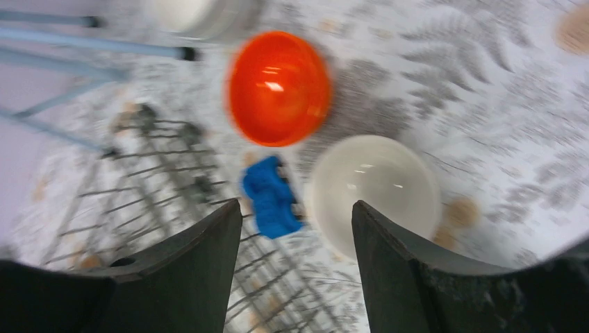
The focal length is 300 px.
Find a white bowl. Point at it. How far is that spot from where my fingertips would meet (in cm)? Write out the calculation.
Where the fingertips would meet: at (295, 206), depth: about 14.9 cm
White bowl: at (369, 170), depth: about 32.5 cm
Ahead = object depth - fingertip depth = 32.5 - 14.9 = 17.6 cm
Right of the fingertips: about 7.8 cm
Down from the fingertips: about -1.8 cm
Total distance = sqrt(ahead^2 + right^2 + down^2) = sqrt(17.6^2 + 7.8^2 + (-1.8)^2) = 19.3 cm
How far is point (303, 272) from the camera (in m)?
0.374
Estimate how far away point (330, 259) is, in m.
0.355
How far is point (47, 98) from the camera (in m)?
0.604
